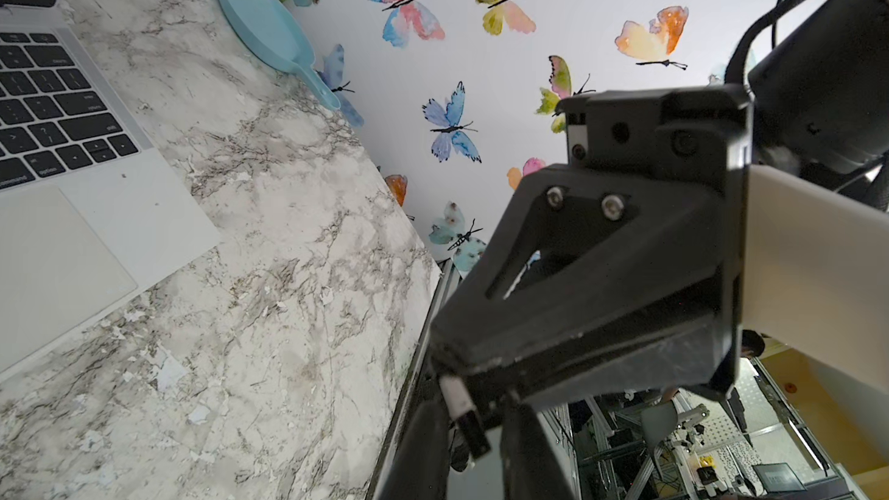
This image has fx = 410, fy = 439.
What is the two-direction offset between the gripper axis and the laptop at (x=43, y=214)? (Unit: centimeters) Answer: left 27.9 cm; down 4.5 cm
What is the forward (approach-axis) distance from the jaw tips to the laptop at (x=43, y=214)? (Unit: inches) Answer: 6.6 in
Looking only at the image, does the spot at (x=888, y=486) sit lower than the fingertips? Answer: yes
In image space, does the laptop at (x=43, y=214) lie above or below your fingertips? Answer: above
